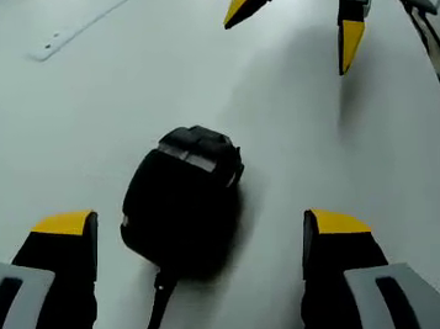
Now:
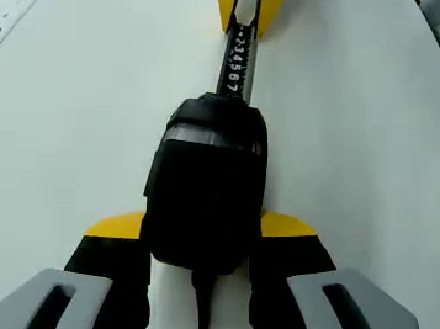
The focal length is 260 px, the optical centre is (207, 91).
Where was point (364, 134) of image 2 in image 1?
[353, 185]
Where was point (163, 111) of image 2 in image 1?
hidden
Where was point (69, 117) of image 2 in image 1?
[96, 127]
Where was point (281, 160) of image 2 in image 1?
[268, 196]
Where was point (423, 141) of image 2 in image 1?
[416, 199]
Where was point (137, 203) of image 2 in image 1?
hidden
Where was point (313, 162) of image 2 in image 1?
[298, 202]
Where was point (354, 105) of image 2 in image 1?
[349, 158]
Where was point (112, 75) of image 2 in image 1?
[140, 101]
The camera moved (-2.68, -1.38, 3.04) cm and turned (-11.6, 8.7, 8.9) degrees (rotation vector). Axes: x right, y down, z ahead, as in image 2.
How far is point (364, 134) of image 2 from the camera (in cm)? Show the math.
Match in image 1: (353, 185)
Lens distortion: too large to triangulate
Estimated depth ≈ 18.8 cm
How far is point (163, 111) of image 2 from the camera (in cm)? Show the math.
Match in image 1: hidden, so can't triangulate
Estimated depth ≈ 20.5 cm
